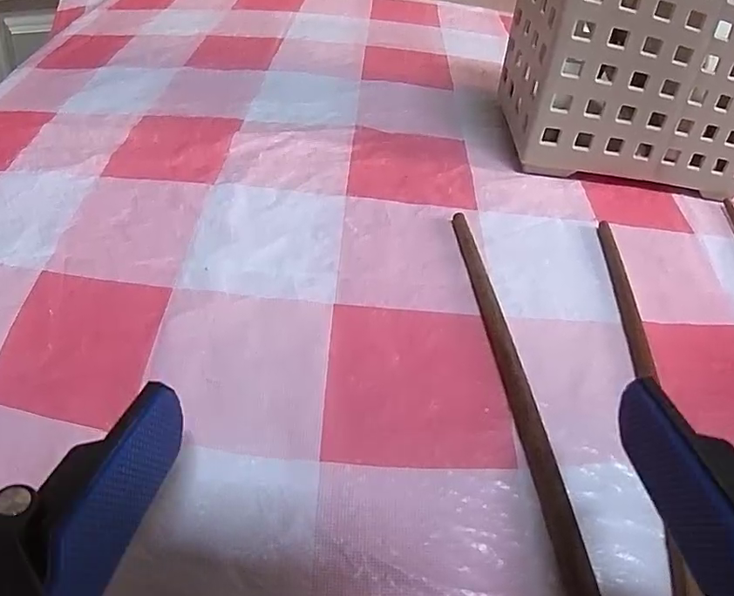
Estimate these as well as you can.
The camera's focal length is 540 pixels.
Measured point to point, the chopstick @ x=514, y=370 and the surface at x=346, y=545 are 3.0 in apart.
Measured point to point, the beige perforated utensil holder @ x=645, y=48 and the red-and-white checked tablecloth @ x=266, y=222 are 7.0 in apart.
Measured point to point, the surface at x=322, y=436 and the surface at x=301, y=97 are 7.8 in apart.
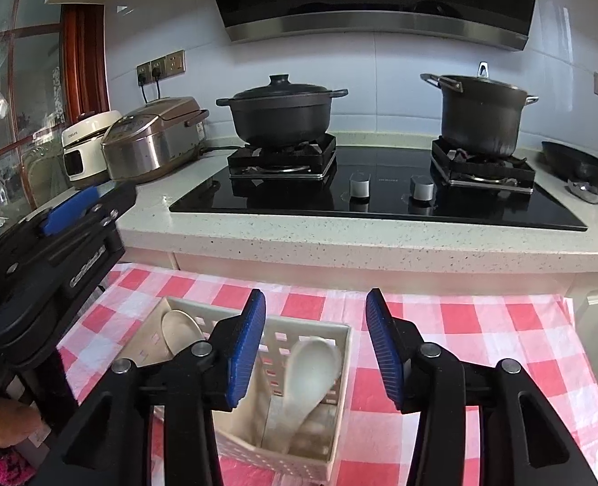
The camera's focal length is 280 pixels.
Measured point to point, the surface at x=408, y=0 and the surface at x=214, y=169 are 27.4 in apart.
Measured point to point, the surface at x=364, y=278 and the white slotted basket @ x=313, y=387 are 9.0 in apart.
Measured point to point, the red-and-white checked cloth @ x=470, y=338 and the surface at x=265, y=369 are 10.4 in apart.
